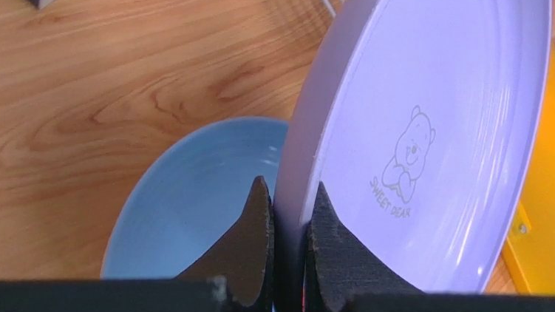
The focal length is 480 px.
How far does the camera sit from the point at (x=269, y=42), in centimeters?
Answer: 36.9 cm
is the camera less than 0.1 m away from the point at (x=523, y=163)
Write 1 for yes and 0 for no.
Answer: 0
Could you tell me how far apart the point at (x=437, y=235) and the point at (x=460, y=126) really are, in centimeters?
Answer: 4.9 cm
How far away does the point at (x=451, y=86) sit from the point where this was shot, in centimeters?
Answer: 19.5 cm
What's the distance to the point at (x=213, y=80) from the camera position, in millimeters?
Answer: 340 mm
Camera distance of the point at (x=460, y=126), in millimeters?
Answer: 208 mm
